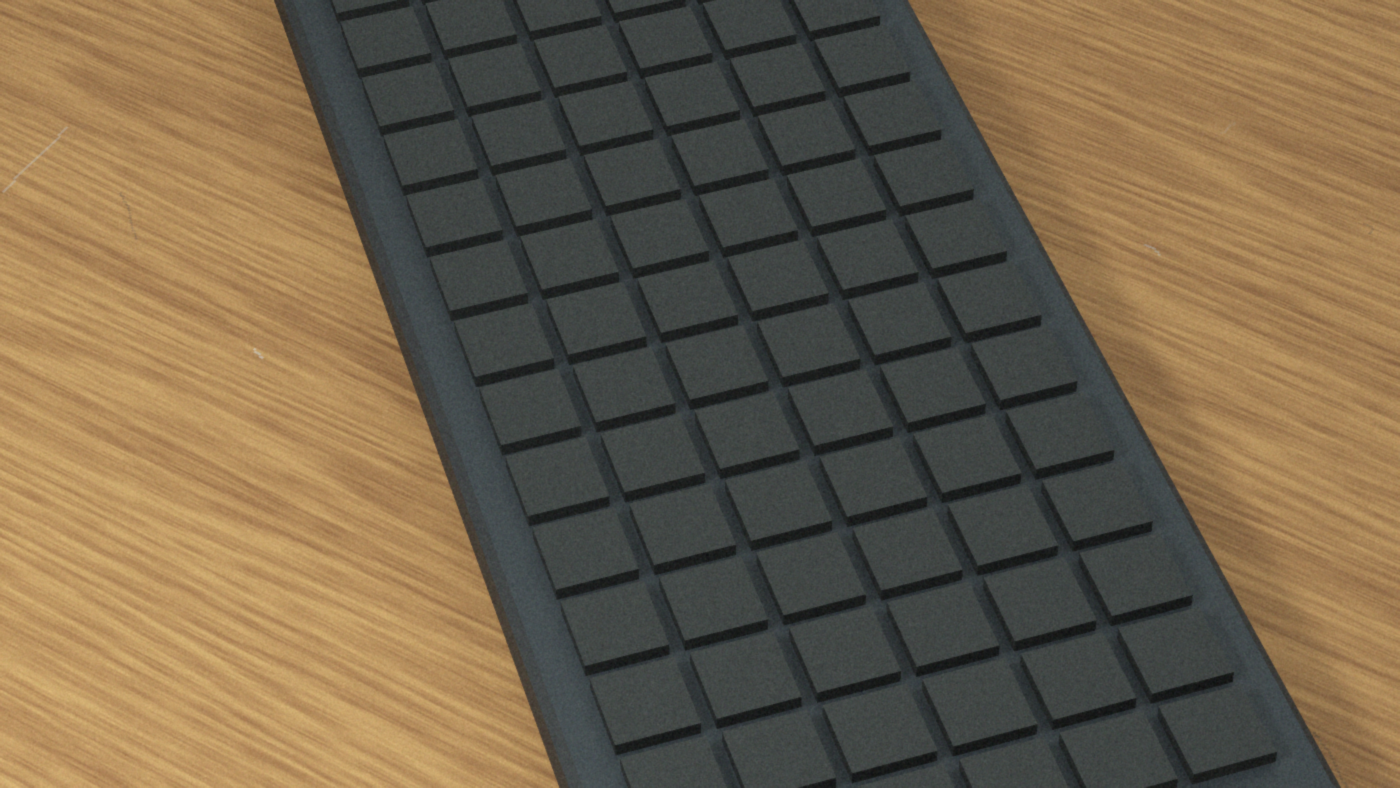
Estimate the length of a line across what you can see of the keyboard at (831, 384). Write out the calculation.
Physical size: about 13.1 cm
Edges: (462, 518), (1071, 298)
Apparent size = sqrt((1071 - 462)^2 + (518 - 298)^2) = 648 px
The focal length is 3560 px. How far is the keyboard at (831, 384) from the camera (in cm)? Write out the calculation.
Depth = focal length * physical size / apparent size = 3560 * 13.1 / 648 = 72.0 cm
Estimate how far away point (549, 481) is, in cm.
67.7
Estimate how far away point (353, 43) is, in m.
0.763
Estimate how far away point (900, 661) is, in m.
0.650
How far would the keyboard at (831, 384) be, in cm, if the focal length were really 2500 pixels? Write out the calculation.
Depth = focal length * physical size / apparent size = 2500 * 13.1 / 648 = 50.5 cm
